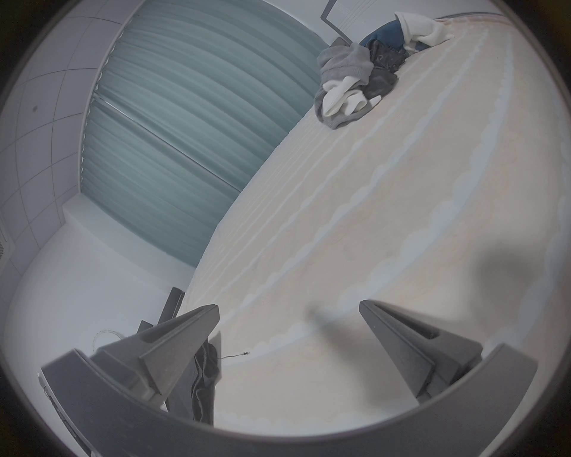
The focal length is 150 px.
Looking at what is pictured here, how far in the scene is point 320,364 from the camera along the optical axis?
8.4 centimetres

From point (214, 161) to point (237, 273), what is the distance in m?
1.50

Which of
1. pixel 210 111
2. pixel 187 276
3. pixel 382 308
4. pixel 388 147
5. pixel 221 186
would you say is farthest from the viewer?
pixel 187 276

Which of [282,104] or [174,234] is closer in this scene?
[282,104]

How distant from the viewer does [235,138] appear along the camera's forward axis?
4.298 ft

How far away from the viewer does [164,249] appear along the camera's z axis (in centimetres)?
204.2

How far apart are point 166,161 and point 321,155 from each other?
1.82 m

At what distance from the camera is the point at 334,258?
0.13 meters

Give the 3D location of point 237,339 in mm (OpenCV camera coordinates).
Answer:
(-65, 150, 178)

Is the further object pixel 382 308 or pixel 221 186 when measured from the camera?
pixel 221 186

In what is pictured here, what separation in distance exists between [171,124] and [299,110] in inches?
50.03

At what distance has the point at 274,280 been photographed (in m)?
0.19

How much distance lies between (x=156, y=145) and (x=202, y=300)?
176.8cm

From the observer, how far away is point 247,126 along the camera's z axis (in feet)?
4.12

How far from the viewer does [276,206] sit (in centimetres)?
32.3

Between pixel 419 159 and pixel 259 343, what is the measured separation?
0.777 feet

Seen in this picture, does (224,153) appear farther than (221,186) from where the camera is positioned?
No

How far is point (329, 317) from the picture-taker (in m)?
0.10

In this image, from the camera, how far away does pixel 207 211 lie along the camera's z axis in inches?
68.76

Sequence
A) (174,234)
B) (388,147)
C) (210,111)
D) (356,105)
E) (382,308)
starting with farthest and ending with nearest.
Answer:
1. (174,234)
2. (210,111)
3. (356,105)
4. (388,147)
5. (382,308)

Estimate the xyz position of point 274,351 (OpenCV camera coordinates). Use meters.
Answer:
(-0.010, 0.115, 0.121)

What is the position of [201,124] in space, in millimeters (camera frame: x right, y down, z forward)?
(-802, -997, 1190)

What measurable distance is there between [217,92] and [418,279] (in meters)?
1.73
